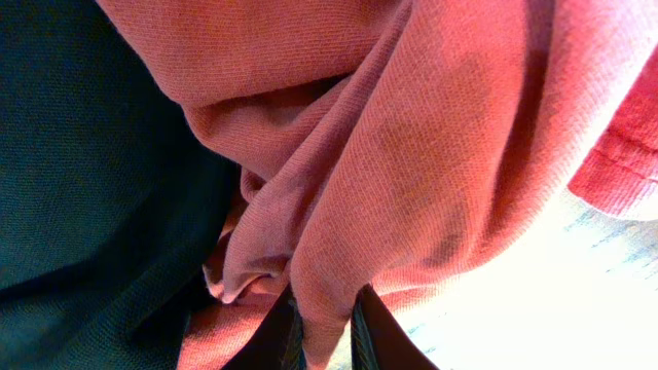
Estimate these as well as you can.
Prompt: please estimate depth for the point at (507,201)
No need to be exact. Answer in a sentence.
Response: From the look of it, the point at (507,201) is 9 cm from the camera.

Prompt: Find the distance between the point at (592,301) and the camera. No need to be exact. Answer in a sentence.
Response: The point at (592,301) sits 13 cm from the camera.

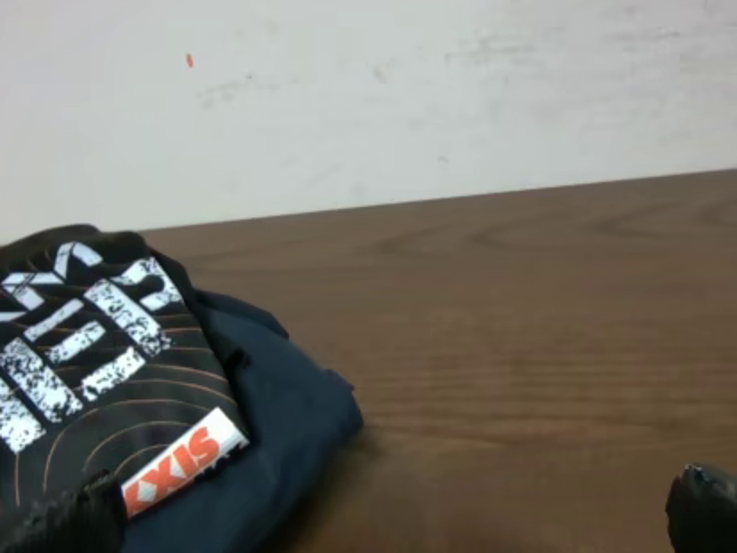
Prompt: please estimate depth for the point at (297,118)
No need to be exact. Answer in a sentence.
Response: From the look of it, the point at (297,118) is 58 cm from the camera.

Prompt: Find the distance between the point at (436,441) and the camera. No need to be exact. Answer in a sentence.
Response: The point at (436,441) sits 32 cm from the camera.

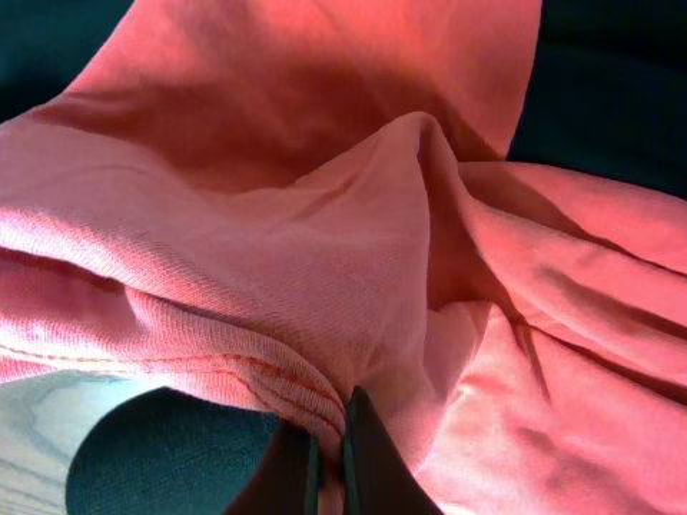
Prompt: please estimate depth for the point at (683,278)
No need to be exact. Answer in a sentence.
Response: From the look of it, the point at (683,278) is 19 cm from the camera.

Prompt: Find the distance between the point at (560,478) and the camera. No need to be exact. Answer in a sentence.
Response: The point at (560,478) sits 21 cm from the camera.

